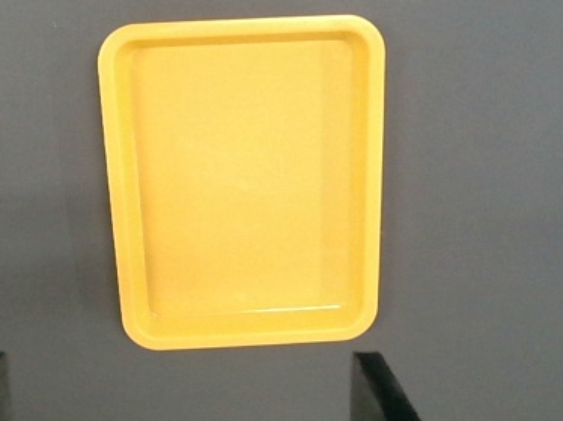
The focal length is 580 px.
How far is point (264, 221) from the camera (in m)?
0.608
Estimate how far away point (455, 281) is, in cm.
63.0
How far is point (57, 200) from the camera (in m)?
0.601
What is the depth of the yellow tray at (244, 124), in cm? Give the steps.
Real size ≈ 33.3 cm
Edges: (239, 20), (254, 343)
Apparent size = √((254 - 239)² + (343 - 20)²) = 323 px
Distance = focal length · real size / apparent size = 580 · 33.3 / 323 = 59.8 cm
